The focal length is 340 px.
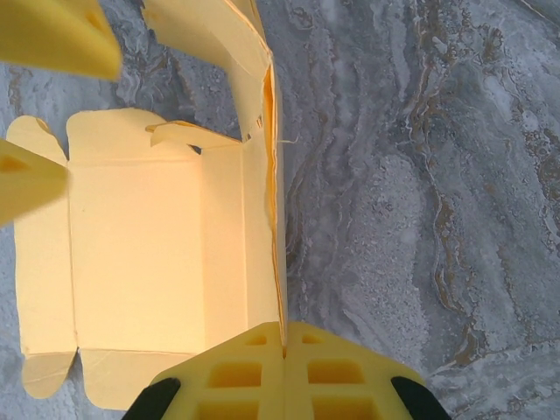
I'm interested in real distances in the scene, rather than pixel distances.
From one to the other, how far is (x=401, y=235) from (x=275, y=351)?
0.682 feet

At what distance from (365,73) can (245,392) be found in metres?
0.269

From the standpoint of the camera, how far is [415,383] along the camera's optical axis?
2.41 inches

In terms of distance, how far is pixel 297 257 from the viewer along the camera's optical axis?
0.260 metres

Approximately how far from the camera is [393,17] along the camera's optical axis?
11.01 inches

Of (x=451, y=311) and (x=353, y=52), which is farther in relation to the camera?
(x=353, y=52)

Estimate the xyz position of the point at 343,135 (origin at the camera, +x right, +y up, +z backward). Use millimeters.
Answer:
(49, 59, -270)

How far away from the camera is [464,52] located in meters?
0.276

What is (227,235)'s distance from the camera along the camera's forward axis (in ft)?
0.813

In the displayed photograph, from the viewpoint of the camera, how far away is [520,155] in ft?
0.875

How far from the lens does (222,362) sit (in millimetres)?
72

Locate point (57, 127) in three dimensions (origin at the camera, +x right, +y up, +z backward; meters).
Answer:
(-0.180, 0.067, -0.272)

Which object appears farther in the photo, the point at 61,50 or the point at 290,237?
the point at 290,237

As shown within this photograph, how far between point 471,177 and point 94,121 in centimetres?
29.5

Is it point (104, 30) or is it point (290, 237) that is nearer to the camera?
point (104, 30)

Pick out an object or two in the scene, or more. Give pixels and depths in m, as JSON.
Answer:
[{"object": "table", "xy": [419, 175], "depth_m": 0.266}, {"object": "paper box", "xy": [140, 237], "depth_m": 0.252}]

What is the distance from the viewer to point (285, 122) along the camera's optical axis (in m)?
0.271

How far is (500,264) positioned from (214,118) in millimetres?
248
